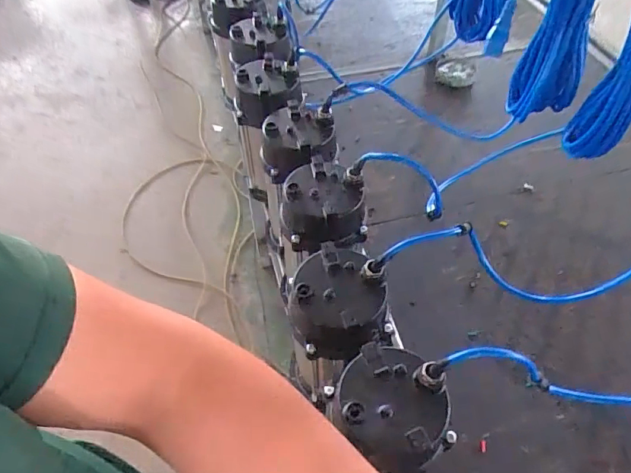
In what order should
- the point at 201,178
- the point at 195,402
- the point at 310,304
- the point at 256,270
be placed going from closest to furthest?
the point at 195,402, the point at 310,304, the point at 256,270, the point at 201,178

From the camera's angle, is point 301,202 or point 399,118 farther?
point 399,118

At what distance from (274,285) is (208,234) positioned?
366 millimetres

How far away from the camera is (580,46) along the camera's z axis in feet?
1.855

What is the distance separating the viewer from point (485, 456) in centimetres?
66.9

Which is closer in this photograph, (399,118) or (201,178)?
(399,118)

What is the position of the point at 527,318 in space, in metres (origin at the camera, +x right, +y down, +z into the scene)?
(0.366, 0.143, 0.793)

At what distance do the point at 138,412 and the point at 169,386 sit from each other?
0.96 inches

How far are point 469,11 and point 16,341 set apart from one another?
83.5 centimetres

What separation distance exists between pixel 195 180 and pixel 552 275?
156.8 centimetres

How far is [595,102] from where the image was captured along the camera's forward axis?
54.2cm

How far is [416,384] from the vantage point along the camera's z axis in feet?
1.545

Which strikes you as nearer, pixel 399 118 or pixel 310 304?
pixel 310 304

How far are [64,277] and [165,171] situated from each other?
1.944 m

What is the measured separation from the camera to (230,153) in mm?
2190

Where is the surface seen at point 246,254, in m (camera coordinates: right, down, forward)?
(-0.266, 0.071, 1.807)

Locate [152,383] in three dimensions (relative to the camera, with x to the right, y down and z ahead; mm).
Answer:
(-107, 97, 308)

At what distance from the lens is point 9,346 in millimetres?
245

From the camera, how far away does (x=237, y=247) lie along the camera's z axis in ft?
6.143

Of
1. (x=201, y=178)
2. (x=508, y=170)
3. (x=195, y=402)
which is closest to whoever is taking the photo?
(x=195, y=402)

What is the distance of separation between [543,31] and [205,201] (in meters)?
1.623

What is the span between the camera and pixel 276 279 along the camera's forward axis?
6.010ft

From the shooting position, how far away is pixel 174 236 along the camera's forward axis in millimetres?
2025
